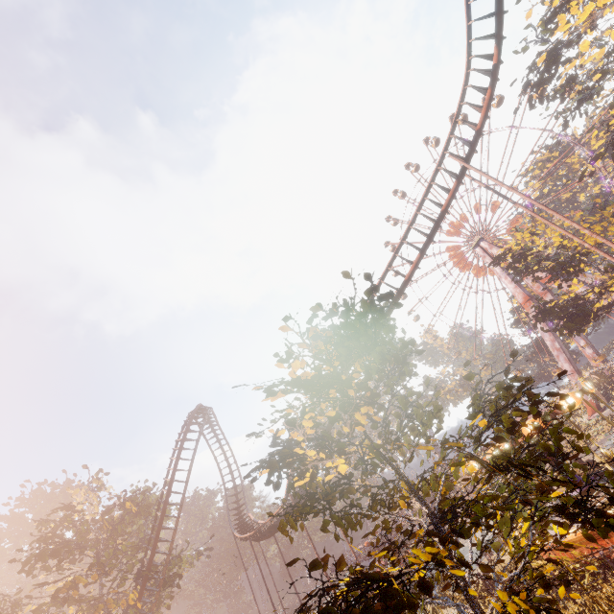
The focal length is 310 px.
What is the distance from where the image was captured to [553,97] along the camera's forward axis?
30.2 m

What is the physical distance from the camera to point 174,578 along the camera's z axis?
92.8 ft

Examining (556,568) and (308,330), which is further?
(556,568)

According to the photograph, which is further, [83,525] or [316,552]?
[83,525]

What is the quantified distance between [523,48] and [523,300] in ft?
101

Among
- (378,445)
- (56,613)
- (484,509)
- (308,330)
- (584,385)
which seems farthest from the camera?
(56,613)

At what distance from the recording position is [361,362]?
533 cm

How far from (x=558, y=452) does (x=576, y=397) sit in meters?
11.7

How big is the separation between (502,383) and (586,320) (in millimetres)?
32862

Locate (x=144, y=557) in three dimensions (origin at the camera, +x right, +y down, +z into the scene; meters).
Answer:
(-13.85, 21.36, 26.14)

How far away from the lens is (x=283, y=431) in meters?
4.80

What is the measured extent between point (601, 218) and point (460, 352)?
1395 inches

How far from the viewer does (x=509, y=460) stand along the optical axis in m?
3.62

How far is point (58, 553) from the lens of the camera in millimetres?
25531

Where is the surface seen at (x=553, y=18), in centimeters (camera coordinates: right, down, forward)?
(2179, -2553, 2719)

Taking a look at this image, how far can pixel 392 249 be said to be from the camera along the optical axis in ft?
223

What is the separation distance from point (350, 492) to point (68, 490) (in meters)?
39.2

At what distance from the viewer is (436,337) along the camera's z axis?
6309 centimetres

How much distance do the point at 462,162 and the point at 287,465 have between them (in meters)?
17.7

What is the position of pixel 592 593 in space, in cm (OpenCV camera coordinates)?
(1010, 1013, 1086)

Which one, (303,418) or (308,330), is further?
(308,330)

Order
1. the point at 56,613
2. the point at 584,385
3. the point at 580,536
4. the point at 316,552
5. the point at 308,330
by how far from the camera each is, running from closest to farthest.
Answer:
the point at 308,330 < the point at 580,536 < the point at 584,385 < the point at 316,552 < the point at 56,613

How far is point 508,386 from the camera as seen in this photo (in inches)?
209
